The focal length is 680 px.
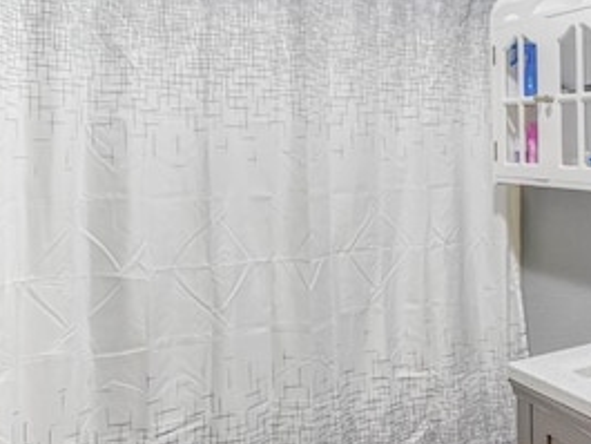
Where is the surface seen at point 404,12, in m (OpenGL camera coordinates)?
(0.33, 0.64, -1.98)

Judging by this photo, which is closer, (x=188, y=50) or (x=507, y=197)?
(x=188, y=50)

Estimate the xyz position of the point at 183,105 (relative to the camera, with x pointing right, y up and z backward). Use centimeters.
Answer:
(-27, 30, -180)

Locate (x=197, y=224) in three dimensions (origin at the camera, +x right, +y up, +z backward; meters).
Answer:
(-0.24, 0.00, -1.85)

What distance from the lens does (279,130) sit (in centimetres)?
189

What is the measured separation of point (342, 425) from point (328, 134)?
2.70 ft

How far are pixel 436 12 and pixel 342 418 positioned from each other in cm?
123

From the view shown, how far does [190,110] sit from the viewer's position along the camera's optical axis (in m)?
1.80

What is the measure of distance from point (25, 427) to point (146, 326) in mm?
314

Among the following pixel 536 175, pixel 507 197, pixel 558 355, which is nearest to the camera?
pixel 558 355

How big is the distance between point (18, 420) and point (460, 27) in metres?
1.55

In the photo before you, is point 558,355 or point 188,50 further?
point 188,50

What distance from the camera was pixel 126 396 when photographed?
1833mm

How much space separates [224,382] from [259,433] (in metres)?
0.18

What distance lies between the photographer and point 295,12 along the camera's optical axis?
1.88 m

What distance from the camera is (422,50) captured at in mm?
2007

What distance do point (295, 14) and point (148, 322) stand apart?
89 cm

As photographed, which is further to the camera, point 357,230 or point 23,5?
point 357,230

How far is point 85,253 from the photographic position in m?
1.76

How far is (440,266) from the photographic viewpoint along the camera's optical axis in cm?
209

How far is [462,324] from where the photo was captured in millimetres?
2141

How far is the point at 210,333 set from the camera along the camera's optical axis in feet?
6.19

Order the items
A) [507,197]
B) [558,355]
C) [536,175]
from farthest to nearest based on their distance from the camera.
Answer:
[507,197] > [536,175] > [558,355]
